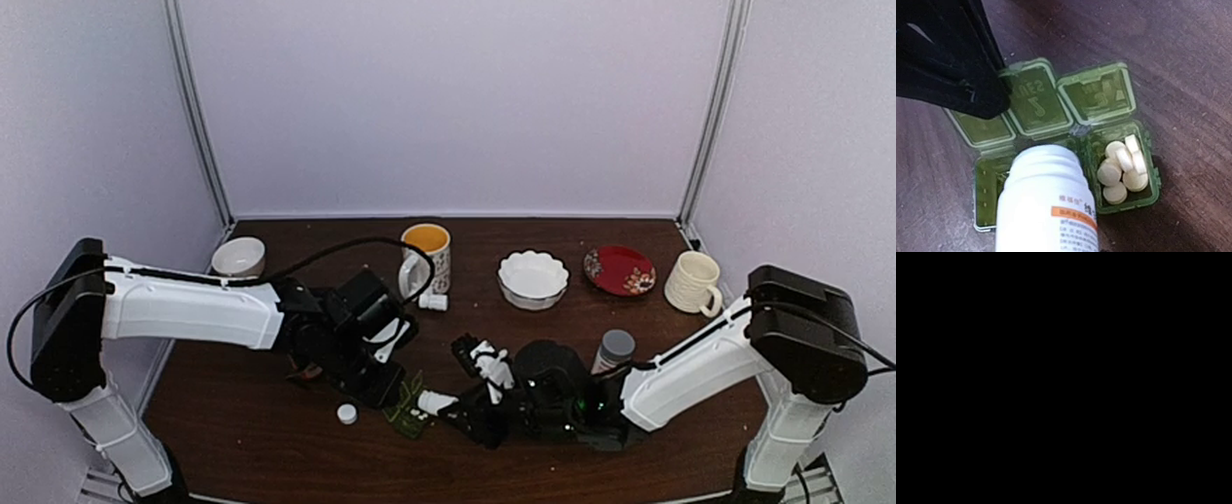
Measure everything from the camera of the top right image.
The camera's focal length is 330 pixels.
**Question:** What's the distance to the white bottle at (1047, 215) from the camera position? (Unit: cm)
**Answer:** About 9.0 centimetres.

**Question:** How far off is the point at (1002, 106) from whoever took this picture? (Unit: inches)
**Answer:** About 5.5 inches.

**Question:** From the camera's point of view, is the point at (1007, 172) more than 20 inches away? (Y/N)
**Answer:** N.

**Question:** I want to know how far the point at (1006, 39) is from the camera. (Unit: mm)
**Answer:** About 237 millimetres.

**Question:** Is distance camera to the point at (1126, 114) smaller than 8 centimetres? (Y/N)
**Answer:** N.

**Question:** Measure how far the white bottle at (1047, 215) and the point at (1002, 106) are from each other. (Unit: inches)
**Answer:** About 2.5 inches.

